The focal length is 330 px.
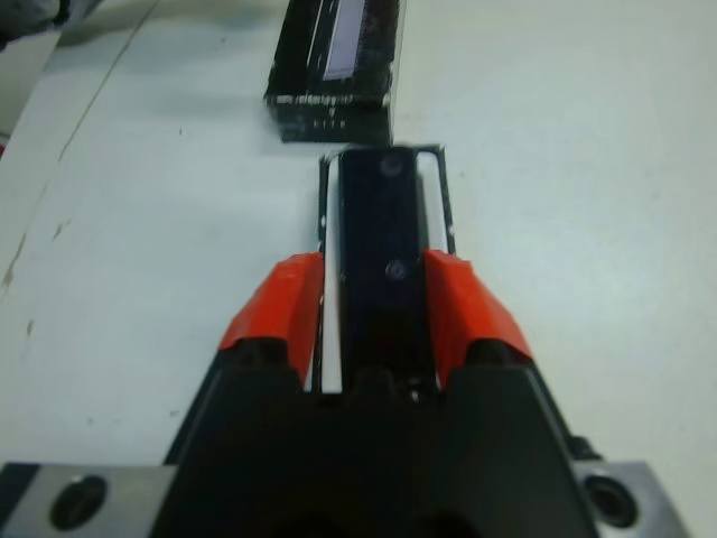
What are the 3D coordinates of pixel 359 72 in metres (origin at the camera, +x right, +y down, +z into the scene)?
(-0.004, -0.090, 0.138)

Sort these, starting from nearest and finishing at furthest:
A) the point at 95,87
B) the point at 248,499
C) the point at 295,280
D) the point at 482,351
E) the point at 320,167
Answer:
the point at 248,499
the point at 482,351
the point at 295,280
the point at 320,167
the point at 95,87

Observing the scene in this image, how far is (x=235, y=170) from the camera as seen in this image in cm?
15.9

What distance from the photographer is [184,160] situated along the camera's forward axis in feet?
0.535

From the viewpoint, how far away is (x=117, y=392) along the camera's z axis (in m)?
0.130

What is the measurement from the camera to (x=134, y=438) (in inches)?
4.91

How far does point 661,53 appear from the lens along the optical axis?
160 millimetres

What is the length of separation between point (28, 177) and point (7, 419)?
4.72 inches

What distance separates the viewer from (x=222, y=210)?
15.3 cm

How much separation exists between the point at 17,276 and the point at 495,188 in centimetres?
21.9

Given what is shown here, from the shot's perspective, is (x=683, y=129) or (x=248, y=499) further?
(x=683, y=129)

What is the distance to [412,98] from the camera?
16.2 centimetres

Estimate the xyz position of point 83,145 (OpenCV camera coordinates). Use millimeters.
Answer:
(-149, -76, 171)

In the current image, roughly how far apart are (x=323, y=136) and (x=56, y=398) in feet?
0.511

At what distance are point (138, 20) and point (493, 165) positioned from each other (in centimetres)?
23.1

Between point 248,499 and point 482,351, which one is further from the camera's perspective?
point 482,351

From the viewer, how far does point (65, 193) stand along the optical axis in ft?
0.531

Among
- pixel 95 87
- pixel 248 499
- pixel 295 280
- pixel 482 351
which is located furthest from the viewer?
pixel 95 87

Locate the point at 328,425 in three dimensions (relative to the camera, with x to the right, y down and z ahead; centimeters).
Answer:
(-0.6, 2.1, 5.2)

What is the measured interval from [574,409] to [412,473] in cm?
9.8

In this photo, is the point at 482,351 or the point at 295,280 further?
the point at 295,280

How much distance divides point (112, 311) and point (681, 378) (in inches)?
8.76

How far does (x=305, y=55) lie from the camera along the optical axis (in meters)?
0.143
